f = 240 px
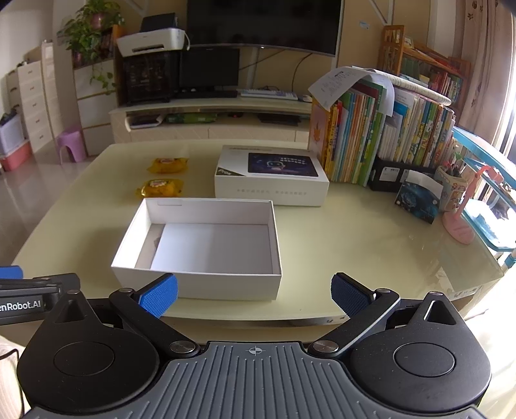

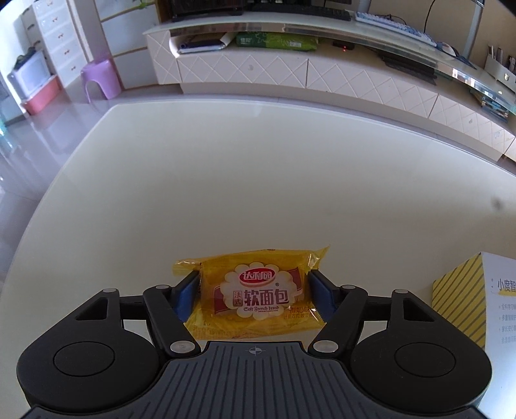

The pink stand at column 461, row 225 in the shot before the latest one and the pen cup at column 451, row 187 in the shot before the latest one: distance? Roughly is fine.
4 inches
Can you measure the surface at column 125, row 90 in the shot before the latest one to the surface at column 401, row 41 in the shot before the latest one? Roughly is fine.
77 inches
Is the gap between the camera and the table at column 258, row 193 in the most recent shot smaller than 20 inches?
yes
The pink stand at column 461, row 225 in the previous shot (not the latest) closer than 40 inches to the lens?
yes
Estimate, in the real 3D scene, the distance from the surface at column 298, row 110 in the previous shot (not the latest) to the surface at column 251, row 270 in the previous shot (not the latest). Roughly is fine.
51 inches
